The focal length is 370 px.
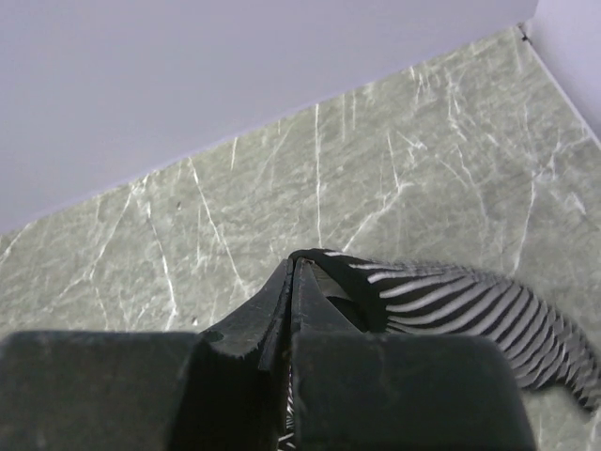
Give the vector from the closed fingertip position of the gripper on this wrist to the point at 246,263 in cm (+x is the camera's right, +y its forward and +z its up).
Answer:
(-8.6, 40.4, -4.1)

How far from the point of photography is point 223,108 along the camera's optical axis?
58.2cm

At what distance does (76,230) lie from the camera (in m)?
0.664

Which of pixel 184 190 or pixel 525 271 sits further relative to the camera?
pixel 184 190

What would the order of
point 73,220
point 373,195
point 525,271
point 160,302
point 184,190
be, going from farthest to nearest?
point 73,220, point 184,190, point 160,302, point 373,195, point 525,271

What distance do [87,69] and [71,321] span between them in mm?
398

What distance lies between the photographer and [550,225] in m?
0.459

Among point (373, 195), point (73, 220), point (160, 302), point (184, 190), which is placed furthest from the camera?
point (73, 220)

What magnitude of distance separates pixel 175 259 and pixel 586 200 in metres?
0.583

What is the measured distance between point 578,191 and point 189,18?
1.734 ft

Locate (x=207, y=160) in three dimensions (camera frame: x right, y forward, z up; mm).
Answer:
(-174, 639, 110)

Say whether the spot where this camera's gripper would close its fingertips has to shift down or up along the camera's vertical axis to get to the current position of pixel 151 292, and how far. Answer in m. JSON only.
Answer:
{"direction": "down", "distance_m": 0.090}

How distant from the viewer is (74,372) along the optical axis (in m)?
0.032

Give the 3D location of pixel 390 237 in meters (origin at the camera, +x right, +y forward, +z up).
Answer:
(0.114, 0.509, -0.019)

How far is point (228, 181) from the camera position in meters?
0.611

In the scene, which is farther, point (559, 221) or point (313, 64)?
point (313, 64)

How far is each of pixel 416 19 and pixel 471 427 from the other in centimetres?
59.8

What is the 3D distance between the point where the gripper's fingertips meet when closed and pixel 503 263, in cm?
40.0

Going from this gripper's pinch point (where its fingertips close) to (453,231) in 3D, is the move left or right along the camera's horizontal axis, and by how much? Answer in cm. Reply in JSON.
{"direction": "right", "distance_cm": 19.8}

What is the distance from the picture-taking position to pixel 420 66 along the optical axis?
23.20 inches

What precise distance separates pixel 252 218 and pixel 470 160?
12.99 inches

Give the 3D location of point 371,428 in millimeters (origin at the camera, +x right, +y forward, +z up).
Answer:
(5, 29, -16)

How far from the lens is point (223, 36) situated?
0.471 meters

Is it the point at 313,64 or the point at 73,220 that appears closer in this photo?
the point at 313,64

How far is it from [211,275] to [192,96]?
0.883 feet

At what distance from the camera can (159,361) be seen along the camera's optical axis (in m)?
0.032

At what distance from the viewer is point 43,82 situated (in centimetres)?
46.4
